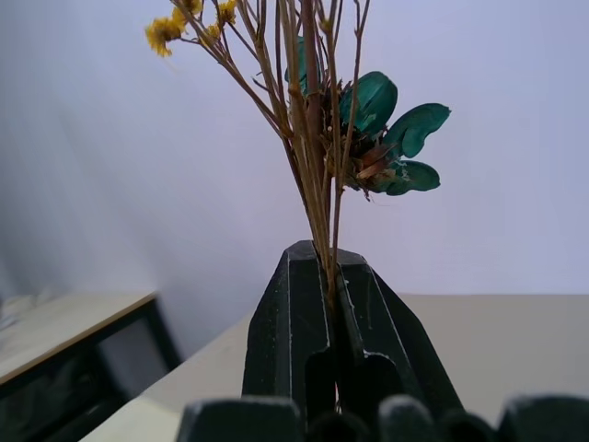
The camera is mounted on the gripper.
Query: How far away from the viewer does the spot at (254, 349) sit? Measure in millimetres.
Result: 62
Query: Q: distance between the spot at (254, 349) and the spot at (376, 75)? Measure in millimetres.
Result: 79
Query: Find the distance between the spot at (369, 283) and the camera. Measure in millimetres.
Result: 71
